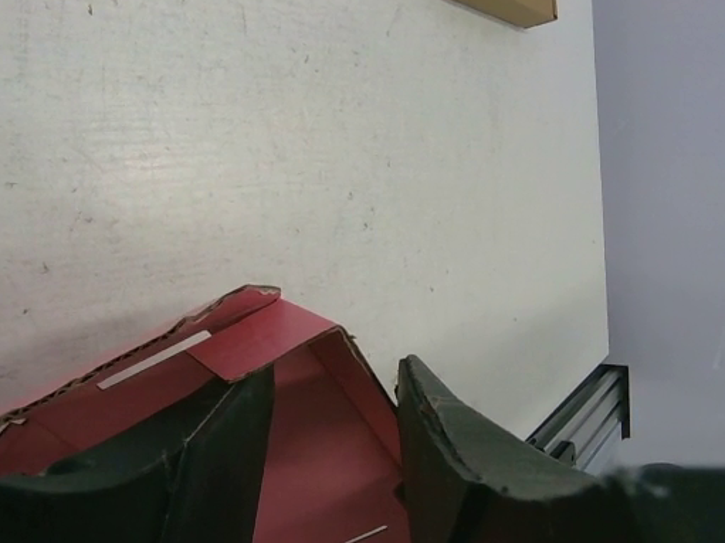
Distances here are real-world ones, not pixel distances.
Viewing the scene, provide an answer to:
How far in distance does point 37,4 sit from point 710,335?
2.231 feet

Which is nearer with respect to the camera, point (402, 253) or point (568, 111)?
point (402, 253)

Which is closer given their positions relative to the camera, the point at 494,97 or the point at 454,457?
the point at 454,457

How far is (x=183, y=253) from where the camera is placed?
199 millimetres

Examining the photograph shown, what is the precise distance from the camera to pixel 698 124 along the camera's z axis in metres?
0.599

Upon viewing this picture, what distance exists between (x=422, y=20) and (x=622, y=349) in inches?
20.02

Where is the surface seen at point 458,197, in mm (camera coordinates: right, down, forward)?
(61, -47, 361)

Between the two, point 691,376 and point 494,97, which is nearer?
point 494,97

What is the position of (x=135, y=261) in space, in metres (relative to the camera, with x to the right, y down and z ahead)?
(-0.076, -0.003, 0.184)

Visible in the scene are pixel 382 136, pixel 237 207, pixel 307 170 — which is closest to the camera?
pixel 237 207

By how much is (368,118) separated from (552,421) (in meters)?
0.349

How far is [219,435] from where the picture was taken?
0.091 m

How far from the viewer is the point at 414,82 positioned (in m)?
0.322

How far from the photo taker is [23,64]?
6.23 inches

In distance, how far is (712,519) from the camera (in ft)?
0.101

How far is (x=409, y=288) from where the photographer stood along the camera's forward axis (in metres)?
0.314

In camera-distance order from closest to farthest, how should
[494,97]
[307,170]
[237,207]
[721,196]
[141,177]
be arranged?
[141,177] < [237,207] < [307,170] < [494,97] < [721,196]

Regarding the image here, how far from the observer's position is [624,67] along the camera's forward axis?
24.89 inches

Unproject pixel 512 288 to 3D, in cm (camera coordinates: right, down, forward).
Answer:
(11.4, 1.3, 42.7)

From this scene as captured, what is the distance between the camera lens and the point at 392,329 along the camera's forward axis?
30.1 cm

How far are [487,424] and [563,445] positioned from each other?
483mm

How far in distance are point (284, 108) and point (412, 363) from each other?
0.149 metres

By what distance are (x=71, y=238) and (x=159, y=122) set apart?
5.2 centimetres
